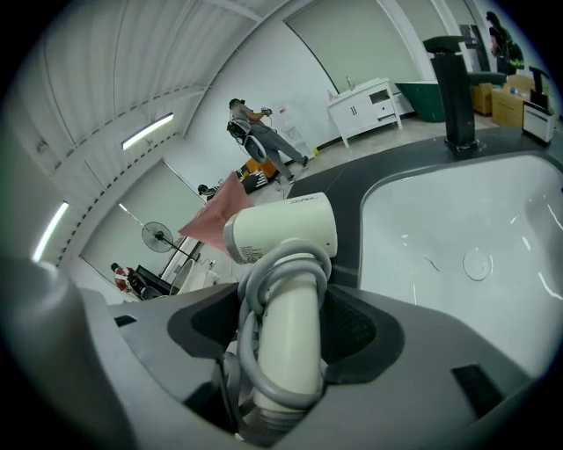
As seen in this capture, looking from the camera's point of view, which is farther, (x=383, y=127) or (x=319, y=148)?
(x=319, y=148)

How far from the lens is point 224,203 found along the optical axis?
0.922 meters

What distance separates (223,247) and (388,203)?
1.213 m

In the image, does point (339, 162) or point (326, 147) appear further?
point (326, 147)

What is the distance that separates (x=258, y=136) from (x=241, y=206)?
138.9 centimetres

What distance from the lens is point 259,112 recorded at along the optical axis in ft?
7.803

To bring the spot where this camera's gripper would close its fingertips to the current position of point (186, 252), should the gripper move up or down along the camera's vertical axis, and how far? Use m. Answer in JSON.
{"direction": "down", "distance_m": 0.865}

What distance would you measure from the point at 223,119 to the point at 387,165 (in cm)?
395.8

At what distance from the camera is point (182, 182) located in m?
3.602

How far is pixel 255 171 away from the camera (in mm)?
3248

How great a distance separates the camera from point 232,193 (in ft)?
3.273

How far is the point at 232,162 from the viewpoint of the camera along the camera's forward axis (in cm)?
378.5

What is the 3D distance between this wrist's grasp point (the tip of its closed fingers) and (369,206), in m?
0.191

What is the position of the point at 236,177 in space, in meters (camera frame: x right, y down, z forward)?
(-0.376, -0.345, 1.012)

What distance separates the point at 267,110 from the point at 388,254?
245.5 cm

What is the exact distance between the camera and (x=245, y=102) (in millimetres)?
2264

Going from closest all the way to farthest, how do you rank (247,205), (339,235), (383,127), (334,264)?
1. (334,264)
2. (339,235)
3. (247,205)
4. (383,127)

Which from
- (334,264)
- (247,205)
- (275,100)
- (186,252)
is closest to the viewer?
(334,264)

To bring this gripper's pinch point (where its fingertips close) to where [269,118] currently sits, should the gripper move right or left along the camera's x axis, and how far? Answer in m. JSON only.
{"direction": "left", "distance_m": 0.269}

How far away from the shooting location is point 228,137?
315.8cm

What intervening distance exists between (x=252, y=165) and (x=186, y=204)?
7.998 ft

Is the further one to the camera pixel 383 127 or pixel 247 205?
pixel 383 127

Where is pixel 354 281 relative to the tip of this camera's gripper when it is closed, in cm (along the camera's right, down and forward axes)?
(8.8, 1.7, 2.5)

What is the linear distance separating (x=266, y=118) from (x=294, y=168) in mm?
1262

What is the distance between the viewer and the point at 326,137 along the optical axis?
2.411 m

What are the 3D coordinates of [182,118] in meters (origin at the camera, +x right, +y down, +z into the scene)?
(-2.950, -2.992, 2.784)

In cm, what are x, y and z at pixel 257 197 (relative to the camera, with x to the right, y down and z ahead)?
(-58.8, -51.9, 299.1)
